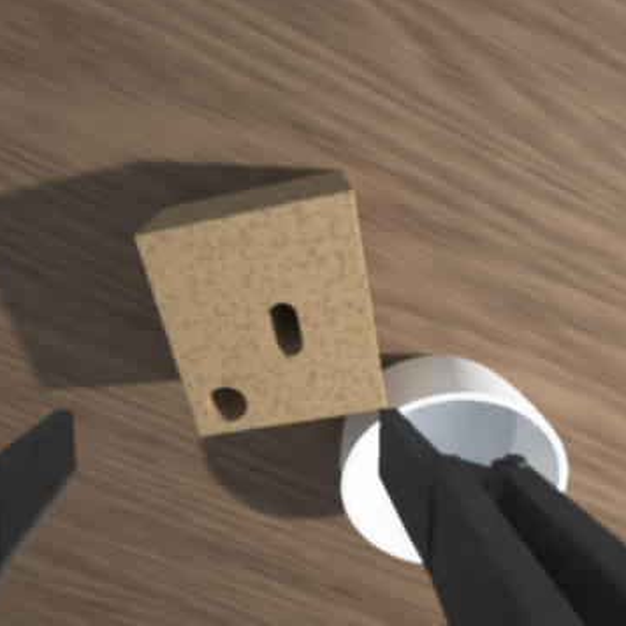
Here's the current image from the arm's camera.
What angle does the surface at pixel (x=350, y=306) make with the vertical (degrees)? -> Approximately 90 degrees.
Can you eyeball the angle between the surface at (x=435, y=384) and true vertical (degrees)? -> Approximately 3 degrees.
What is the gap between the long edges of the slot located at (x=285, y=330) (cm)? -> Approximately 1.2 centimeters.
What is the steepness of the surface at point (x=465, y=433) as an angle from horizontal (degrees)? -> Approximately 0 degrees.
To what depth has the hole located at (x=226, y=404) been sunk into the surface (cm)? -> Approximately 2.2 centimeters.
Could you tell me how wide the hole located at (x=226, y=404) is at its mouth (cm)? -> Approximately 1.8 centimeters.
